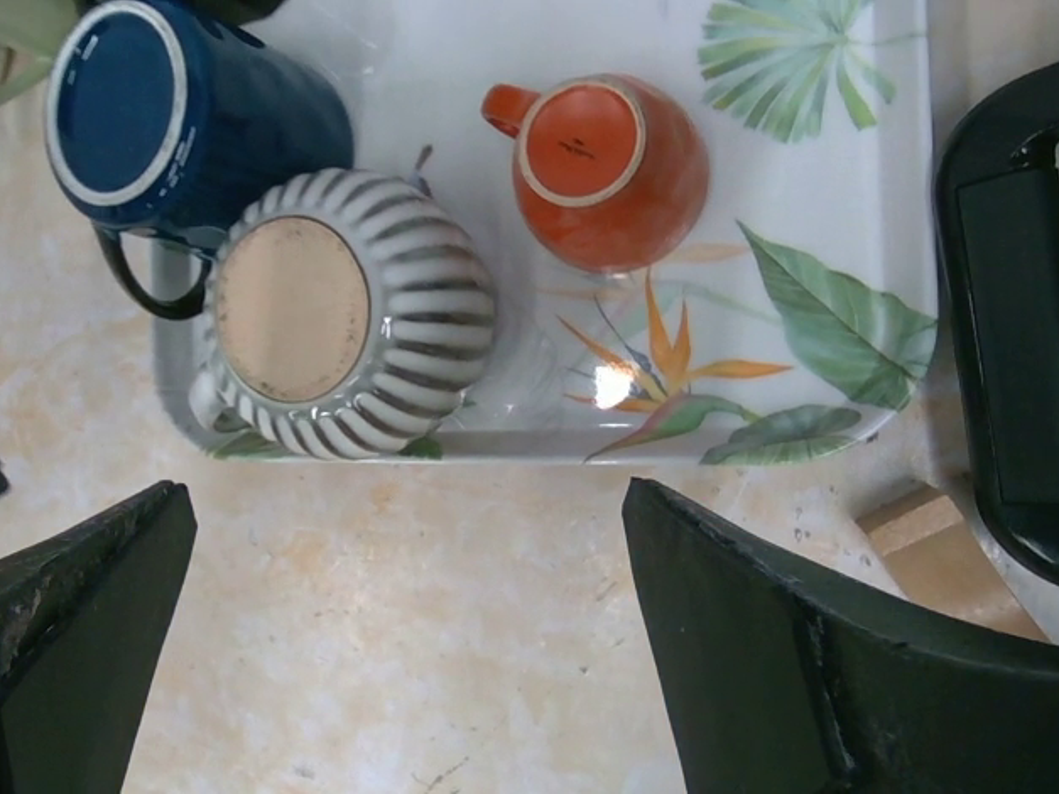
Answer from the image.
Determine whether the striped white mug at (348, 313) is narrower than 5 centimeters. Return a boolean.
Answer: False
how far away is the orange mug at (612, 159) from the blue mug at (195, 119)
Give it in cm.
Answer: 13.4 centimeters
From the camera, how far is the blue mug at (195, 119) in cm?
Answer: 23.8 centimeters
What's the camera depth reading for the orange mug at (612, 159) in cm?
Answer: 21.1 centimeters
